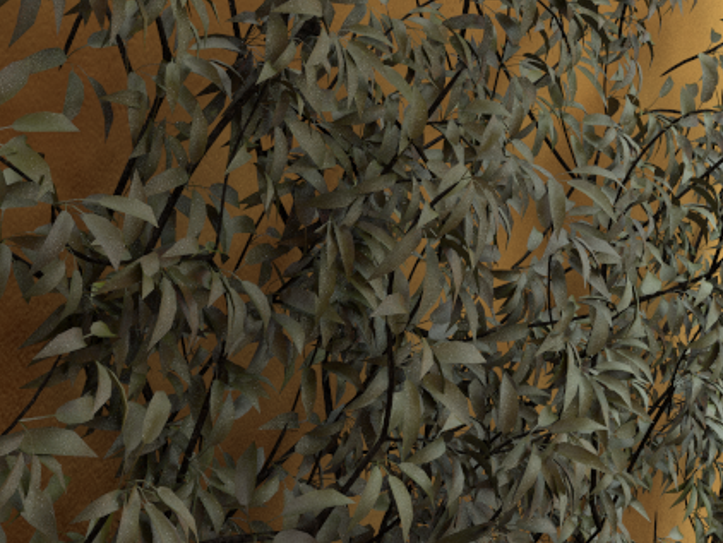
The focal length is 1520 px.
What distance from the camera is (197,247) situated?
5.54 feet

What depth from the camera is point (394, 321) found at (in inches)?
66.9

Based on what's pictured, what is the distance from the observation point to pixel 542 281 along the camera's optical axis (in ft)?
7.69

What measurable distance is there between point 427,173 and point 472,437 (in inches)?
15.1

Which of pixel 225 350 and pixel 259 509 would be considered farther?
pixel 259 509

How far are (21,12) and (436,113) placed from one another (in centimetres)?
72

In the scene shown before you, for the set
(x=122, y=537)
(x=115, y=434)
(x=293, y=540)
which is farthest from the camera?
(x=115, y=434)

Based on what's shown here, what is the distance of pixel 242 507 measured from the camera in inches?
73.5

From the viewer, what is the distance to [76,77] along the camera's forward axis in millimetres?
1742

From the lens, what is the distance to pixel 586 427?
1907 mm

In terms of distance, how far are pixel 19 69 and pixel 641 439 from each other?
1.25 metres

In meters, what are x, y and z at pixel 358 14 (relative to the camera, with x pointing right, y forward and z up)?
(0.00, 1.99, 0.34)

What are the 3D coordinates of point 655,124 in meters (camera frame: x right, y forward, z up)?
(0.54, 2.73, 0.27)

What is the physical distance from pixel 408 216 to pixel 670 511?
1695mm

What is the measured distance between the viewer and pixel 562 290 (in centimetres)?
198

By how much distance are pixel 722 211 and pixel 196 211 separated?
4.43 ft

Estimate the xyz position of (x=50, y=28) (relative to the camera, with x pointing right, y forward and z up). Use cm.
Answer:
(-38, 189, 30)

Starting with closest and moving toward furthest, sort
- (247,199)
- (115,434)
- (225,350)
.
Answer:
(225,350) < (247,199) < (115,434)

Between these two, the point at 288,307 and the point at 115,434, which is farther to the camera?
the point at 115,434

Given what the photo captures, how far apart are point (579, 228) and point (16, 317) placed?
0.95 m

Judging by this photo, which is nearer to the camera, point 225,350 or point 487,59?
point 225,350

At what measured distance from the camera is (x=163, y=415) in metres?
1.50

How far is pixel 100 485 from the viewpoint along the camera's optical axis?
6.76 feet
